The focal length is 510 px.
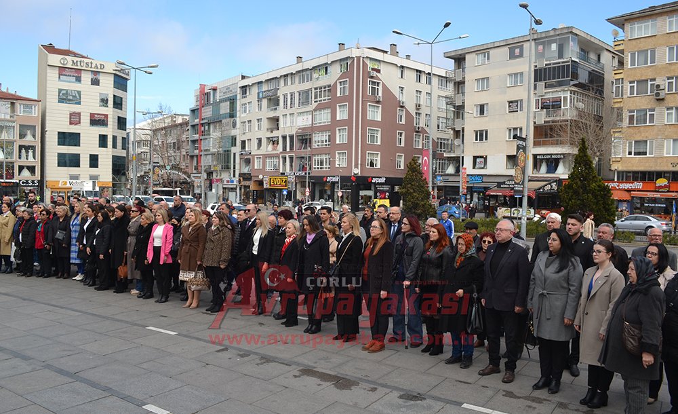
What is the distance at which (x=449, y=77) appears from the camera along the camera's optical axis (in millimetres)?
60031

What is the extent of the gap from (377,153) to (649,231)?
171 feet

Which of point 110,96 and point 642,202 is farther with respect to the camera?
point 110,96

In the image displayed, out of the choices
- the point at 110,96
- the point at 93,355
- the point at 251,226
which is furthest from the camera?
the point at 110,96

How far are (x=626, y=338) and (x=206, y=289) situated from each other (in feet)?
23.4

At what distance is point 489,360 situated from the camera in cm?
632

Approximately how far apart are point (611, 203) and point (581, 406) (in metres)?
19.9

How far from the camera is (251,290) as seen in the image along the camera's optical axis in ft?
36.7

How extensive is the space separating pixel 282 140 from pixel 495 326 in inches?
2422

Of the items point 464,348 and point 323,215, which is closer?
point 464,348

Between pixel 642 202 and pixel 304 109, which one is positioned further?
pixel 304 109

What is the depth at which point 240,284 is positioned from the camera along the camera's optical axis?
10.1 m

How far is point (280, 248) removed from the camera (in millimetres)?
8938

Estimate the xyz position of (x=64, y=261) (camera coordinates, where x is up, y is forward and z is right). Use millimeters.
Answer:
(-1378, 12961, -6924)

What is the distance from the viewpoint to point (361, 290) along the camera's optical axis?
24.6 feet

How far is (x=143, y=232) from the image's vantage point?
10586mm

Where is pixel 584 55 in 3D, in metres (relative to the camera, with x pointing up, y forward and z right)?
(14.12, 48.06, 23.01)

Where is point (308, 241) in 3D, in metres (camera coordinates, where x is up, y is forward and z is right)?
(-0.56, 8.33, -0.50)

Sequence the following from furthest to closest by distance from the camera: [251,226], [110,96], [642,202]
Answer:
[110,96] > [642,202] > [251,226]

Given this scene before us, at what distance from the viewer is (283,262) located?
344 inches

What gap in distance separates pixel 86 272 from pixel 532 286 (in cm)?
1025

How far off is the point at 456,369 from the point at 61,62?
7323cm

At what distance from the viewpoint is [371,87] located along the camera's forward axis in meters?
57.6
